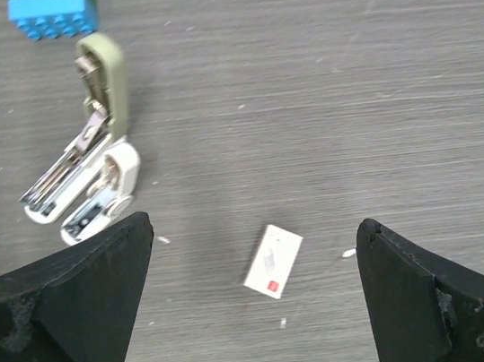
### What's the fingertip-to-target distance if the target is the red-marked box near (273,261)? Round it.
About 17 centimeters.

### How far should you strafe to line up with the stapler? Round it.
14 centimeters left or so.

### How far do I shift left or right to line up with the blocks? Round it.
It's 18 centimeters left.

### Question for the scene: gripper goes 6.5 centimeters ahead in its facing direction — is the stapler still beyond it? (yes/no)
yes

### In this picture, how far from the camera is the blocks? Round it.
It's about 33 centimeters away.

